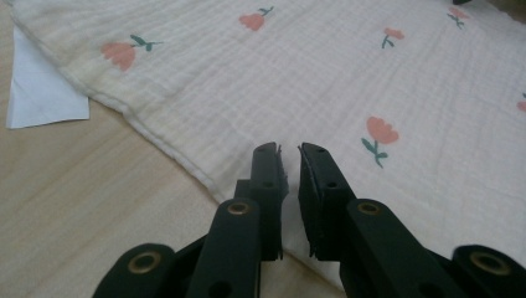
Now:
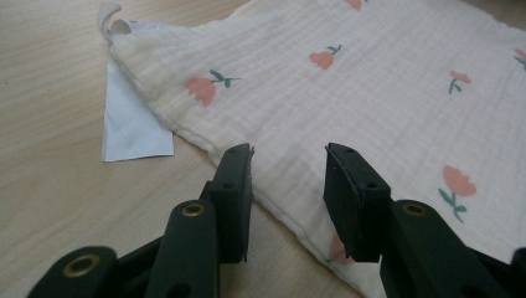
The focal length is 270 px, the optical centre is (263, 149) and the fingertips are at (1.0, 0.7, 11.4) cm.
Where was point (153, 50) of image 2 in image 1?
[62, 14]
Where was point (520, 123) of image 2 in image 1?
[447, 74]
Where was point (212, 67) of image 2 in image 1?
[133, 32]
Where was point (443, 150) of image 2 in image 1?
[369, 102]
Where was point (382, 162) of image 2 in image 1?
[304, 116]
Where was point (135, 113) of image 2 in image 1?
[46, 79]
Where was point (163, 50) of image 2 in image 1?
[74, 14]
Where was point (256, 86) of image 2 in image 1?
[180, 49]
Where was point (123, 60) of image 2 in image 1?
[24, 22]
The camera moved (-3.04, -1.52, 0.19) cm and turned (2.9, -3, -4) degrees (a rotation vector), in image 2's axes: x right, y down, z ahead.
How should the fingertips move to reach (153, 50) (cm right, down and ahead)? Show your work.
In image 1: (62, 14)
Lens distortion: small
Without the rotation = (62, 14) rotated by (-2.9, 3, 4) degrees = (96, 23)
Parallax in x = 96 - 153 = -57 px
Pixels from centre = 96 - 263 = -167 px
Depth = (focal length * move right - pixels from centre * move ahead) / parallax = (270 * (-3.04) - (-167) * 0.19) / (-57) = (-820.8 - (-31.73)) / (-57) = -789.07 / (-57) = 13.8 cm
Right of the camera = (x - centre x) * depth / focal length = (153 - 263) * 13.8 / 270 = -5.6 cm
Down from the camera = (y - centre y) * depth / focal length = (50 - 149) * 13.8 / 270 = -5.1 cm
From the fingertips = (right, down, depth) - fingertips = (-5.6, -5.1, 13.8) - (1.0, 0.7, 11.4) = (-6.6, -5.8, 2.4) cm
If I closed now, would that point be between the fingertips? no
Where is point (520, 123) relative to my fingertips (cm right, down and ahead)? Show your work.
In image 1: (447, 74)
Lens distortion: small
Without the rotation = (447, 74) rotated by (-2.9, 3, 4) degrees = (471, 100)
Parallax in x = 471 - 520 = -49 px
Pixels from centre = 471 - 263 = 208 px
Depth = (focal length * move right - pixels from centre * move ahead) / parallax = (270 * (-3.04) - 208 * 0.19) / (-49) = (-820.8 - 39.52) / (-49) = -860.32 / (-49) = 17.6 cm
Right of the camera = (x - centre x) * depth / focal length = (520 - 263) * 17.6 / 270 = 16.8 cm
Down from the camera = (y - centre y) * depth / focal length = (123 - 149) * 17.6 / 270 = -1.7 cm
From the fingertips = (right, down, depth) - fingertips = (16.8, -1.7, 17.6) - (1.0, 0.7, 11.4) = (15.8, -2.4, 6.2) cm
If I closed now, would that point be between the fingertips? no
